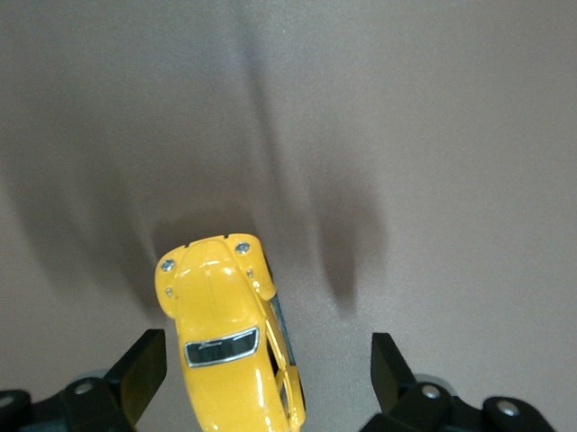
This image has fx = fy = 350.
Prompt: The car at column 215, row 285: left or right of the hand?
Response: Left.

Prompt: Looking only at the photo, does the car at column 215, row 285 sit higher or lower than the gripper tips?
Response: Higher.

